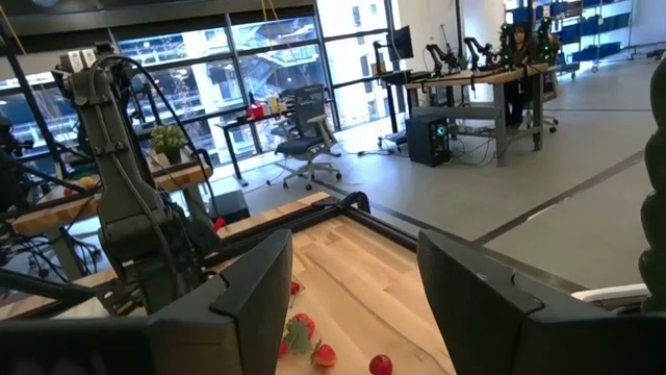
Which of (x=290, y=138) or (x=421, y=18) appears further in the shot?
(x=421, y=18)

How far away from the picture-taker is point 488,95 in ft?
11.743

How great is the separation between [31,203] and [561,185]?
3.360 m

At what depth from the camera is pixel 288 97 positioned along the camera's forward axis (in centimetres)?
390.9

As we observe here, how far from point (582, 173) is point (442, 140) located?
51.51 inches

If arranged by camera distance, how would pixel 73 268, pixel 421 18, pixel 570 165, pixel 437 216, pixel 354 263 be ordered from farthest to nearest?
pixel 421 18 > pixel 570 165 > pixel 437 216 > pixel 73 268 > pixel 354 263

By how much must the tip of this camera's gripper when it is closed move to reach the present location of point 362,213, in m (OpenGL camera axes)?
(0.058, -0.044, -0.635)

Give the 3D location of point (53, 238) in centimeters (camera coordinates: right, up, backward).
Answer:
(-116.7, -22.6, -141.1)

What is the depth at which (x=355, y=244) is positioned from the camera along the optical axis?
0.643m

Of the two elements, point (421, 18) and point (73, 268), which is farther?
point (421, 18)

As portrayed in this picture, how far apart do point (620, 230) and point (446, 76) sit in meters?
2.119

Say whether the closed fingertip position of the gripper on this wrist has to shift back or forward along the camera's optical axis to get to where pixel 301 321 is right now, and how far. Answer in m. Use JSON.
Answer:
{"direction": "forward", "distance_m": 0.313}

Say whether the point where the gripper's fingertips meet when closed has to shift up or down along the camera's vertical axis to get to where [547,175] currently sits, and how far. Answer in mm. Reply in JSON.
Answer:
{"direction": "up", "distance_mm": 93}

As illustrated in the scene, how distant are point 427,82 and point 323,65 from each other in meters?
1.959

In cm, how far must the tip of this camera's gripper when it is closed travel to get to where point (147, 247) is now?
35.3

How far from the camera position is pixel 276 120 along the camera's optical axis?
4.382m

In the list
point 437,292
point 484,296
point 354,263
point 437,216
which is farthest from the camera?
point 437,216

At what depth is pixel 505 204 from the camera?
2562mm

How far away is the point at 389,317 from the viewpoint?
441 mm

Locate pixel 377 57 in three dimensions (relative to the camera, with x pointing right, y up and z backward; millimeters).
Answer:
(543, 1495, -4007)

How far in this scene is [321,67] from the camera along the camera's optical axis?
498.7cm

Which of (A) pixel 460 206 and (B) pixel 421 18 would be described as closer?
(A) pixel 460 206

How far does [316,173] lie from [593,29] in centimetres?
473.7

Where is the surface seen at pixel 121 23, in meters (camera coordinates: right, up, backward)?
(-2.461, 1.882, -3.932)

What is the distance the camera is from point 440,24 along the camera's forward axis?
4.415 metres

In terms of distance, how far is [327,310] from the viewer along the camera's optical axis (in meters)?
0.479

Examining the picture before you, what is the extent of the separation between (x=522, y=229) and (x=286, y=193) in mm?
2379
